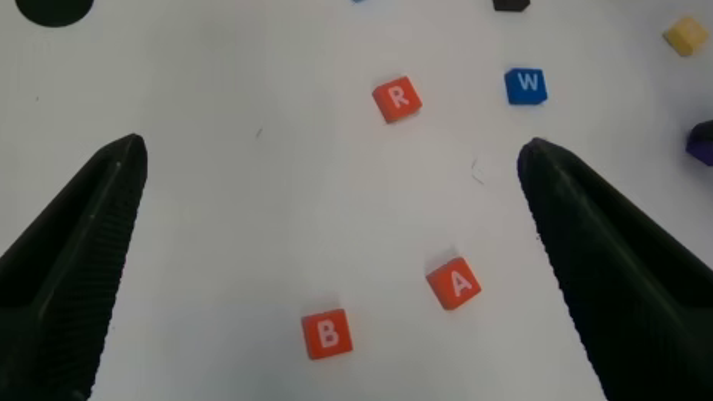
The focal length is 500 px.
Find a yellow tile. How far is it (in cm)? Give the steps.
Location: (684, 34)
Opposite edges: (674, 23), (700, 49)
Apparent span = √((700 − 674)² + (49 − 23)²) = 37 px
Physical span ≈ 3.6 cm
Depth = focal length × physical span ÷ apparent span = 500 × 3.6 ÷ 37 = 48.6 cm
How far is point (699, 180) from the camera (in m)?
0.466
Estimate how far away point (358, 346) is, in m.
0.363
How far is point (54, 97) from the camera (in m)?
0.368
